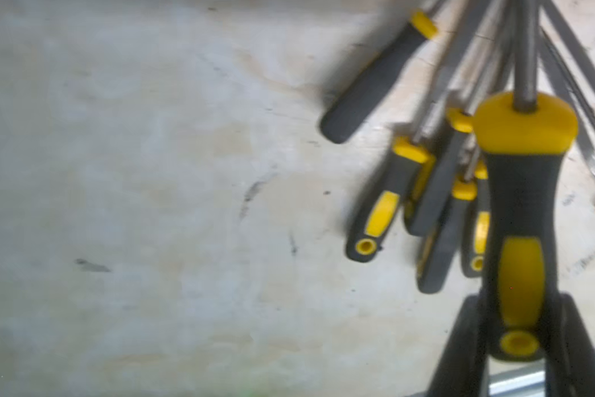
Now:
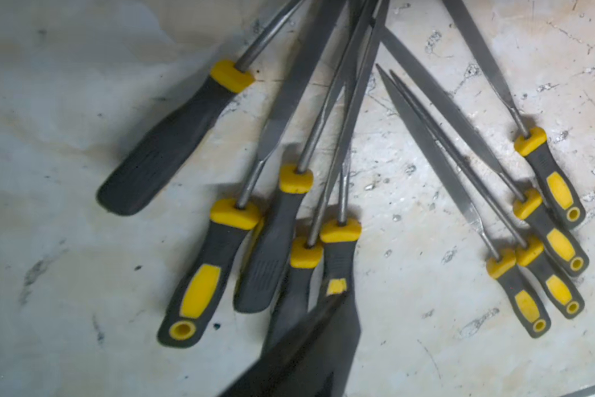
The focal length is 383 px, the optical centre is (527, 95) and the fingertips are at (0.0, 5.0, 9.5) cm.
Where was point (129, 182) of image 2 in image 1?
[342, 116]
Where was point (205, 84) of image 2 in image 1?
[402, 33]
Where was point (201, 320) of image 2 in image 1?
[380, 239]
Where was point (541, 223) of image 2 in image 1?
out of view
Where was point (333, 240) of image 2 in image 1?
[484, 177]
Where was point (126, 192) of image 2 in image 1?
[339, 124]
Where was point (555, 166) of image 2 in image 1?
out of view
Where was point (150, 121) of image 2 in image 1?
[355, 63]
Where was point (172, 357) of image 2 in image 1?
[344, 272]
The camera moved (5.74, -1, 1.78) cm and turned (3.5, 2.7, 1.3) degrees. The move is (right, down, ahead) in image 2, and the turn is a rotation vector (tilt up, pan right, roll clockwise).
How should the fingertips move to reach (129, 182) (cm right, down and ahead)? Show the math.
Match in image 1: (342, 116)
Lens distortion: small
With the camera's turn undone = (342, 116) rotated by (-3.5, -2.7, -1.3) degrees = (319, 145)
Shift in x = 319 - 129 = 190 px
Pixels from centre = 319 - 527 = -208 px
Depth = (focal length * move right - pixels from centre * move ahead) / shift = (383 * 5.74 - (-208) * 1.78) / 190 = (2198.42 - (-370.24)) / 190 = 2568.66 / 190 = 13.5 cm
Right of the camera ≈ -14.1 cm
Down from the camera ≈ 2.9 cm
Offset = (right, down, depth) - fingertips = (-14.1, 2.9, 13.5) - (0.0, 5.0, 9.5) = (-14.1, -2.1, 4.0) cm
Is that point where the fingertips would close? no
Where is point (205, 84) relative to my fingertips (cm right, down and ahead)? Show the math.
Match in image 1: (402, 33)
Lens distortion: small
With the camera's turn undone = (402, 33) rotated by (-3.5, -2.7, -1.3) degrees = (382, 59)
Shift in x = 382 - 205 = 177 px
Pixels from centre = 382 - 527 = -145 px
Depth = (focal length * move right - pixels from centre * move ahead) / shift = (383 * 5.74 - (-145) * 1.78) / 177 = (2198.42 - (-258.1)) / 177 = 2456.52 / 177 = 13.9 cm
Right of the camera = (x - centre x) * depth / focal length = (205 - 527) * 13.9 / 383 = -11.7 cm
Down from the camera = (y - centre y) * depth / focal length = (84 - 95) * 13.9 / 383 = -0.4 cm
Offset = (right, down, depth) - fingertips = (-11.7, -0.4, 13.9) - (0.0, 5.0, 9.5) = (-11.7, -5.4, 4.4) cm
Is that point where the fingertips would close? no
